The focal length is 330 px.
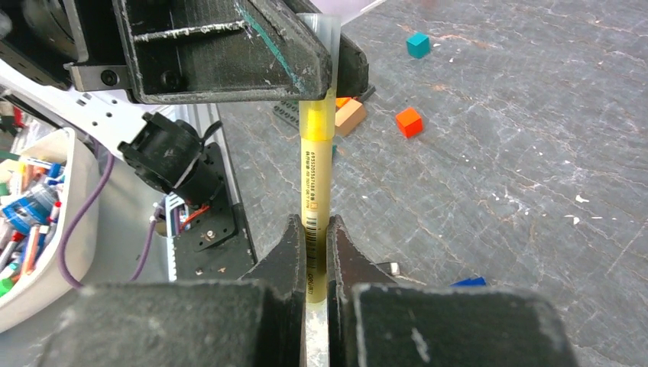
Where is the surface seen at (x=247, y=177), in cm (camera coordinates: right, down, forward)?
(-11.7, -1.1, 51.3)

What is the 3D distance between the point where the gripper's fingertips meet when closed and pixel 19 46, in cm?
20.2

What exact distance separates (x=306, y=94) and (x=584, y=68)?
1.540ft

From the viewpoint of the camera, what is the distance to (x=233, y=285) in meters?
0.035

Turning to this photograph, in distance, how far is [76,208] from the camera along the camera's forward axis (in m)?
0.521

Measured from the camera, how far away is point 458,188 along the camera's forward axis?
0.383 m

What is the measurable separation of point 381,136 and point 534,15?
29.3 cm

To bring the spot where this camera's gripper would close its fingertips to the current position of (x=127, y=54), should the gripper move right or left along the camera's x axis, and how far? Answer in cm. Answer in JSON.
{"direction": "left", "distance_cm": 7.1}

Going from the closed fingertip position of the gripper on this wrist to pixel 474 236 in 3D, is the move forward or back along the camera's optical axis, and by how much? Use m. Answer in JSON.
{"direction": "forward", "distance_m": 0.200}

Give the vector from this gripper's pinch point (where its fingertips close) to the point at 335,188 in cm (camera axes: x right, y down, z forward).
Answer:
(1.9, -1.2, 29.5)

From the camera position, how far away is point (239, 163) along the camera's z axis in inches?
21.15

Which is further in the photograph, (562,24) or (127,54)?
(562,24)

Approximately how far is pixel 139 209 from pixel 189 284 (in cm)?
60.4

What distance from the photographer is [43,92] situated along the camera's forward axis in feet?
1.183

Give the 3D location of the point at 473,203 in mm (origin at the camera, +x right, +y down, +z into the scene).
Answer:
(169, 21, 368)

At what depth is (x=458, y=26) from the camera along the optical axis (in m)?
0.527

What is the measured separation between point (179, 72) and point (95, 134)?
0.320 meters

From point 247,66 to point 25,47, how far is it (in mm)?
174

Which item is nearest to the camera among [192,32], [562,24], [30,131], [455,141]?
[192,32]

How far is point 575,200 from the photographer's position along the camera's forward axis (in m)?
0.333

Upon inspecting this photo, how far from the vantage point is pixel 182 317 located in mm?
32

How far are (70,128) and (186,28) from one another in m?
0.671

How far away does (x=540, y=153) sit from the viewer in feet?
1.216

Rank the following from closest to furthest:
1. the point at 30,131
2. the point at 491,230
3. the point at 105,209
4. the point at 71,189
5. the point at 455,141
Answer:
the point at 491,230, the point at 455,141, the point at 71,189, the point at 105,209, the point at 30,131

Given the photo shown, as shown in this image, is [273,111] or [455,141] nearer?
[455,141]

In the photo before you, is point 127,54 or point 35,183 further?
point 35,183

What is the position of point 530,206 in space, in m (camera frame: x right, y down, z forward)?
(0.219, 0.023, 0.345)
